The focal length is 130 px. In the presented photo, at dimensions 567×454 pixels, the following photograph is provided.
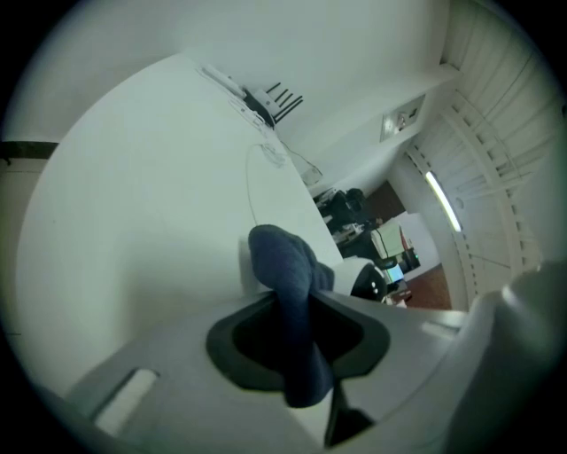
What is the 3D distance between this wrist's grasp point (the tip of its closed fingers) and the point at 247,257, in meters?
0.064

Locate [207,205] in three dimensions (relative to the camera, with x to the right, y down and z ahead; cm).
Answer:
(-8.5, -2.1, 12.7)

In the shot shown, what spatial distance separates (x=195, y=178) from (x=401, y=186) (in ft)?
14.856

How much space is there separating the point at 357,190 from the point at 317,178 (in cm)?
63.3

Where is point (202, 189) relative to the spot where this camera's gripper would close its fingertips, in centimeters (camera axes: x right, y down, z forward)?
(-10.3, -9.3, 2.0)

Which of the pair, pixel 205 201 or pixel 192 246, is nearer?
pixel 192 246

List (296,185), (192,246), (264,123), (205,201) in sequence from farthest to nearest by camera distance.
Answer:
(264,123), (296,185), (205,201), (192,246)

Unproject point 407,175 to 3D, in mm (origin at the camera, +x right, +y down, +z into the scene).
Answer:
(2895, -1234, 2516)

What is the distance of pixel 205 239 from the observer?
10.9 cm

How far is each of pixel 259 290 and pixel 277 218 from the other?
0.441 ft

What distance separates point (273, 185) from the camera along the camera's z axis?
290mm

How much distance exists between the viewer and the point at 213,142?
0.592 feet

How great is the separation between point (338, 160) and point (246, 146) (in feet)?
4.240

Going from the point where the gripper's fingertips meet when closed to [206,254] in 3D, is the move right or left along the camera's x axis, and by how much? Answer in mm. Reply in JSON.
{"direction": "left", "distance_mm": 79}

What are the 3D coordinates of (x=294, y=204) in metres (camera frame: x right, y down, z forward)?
(0.014, -0.055, 0.341)

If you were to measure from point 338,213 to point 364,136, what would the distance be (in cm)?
104.7

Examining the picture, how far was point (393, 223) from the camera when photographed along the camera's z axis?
1.117m

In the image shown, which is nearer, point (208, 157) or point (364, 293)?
point (364, 293)

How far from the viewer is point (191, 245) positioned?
0.314 ft

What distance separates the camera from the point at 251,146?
292 millimetres

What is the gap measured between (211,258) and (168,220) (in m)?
0.048

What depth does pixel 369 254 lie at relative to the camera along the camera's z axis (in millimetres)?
1298

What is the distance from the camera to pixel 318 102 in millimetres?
764

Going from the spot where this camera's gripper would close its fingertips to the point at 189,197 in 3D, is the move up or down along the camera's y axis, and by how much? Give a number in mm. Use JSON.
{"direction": "up", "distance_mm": 81}

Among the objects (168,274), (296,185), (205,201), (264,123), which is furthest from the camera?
(264,123)

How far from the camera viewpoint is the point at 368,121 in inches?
33.81

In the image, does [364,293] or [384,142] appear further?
[384,142]
